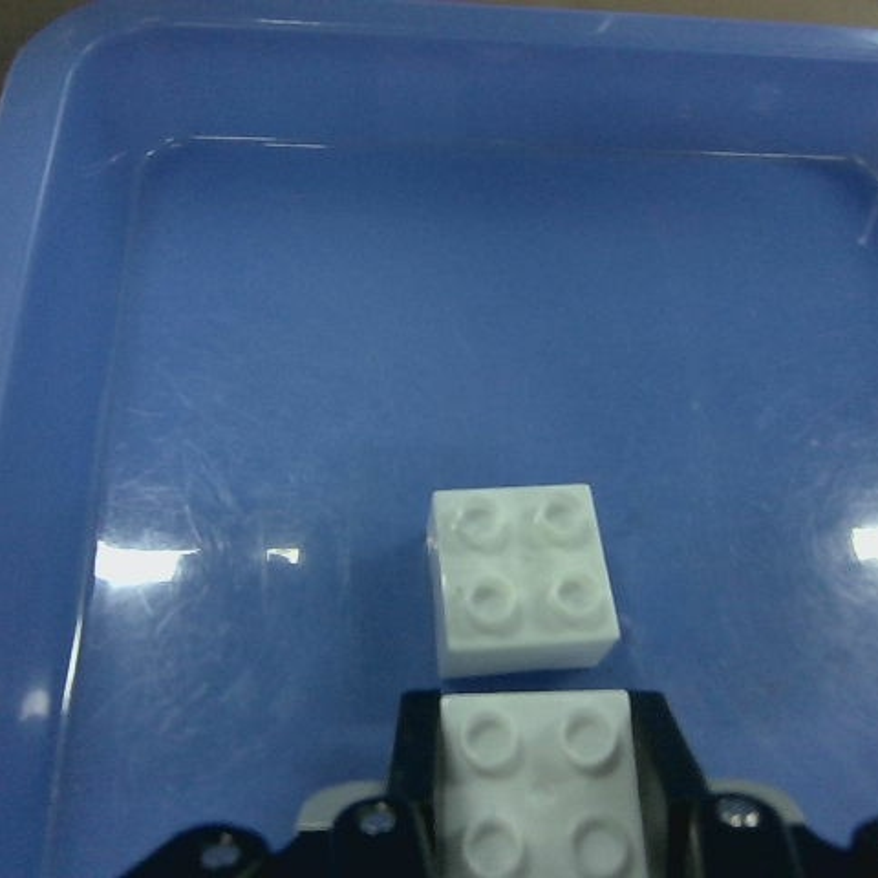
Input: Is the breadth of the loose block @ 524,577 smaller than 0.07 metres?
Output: Yes
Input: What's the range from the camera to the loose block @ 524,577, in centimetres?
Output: 16.1 centimetres
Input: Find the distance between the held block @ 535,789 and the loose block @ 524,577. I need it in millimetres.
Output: 37 millimetres
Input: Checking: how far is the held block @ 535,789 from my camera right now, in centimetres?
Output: 14.3 centimetres
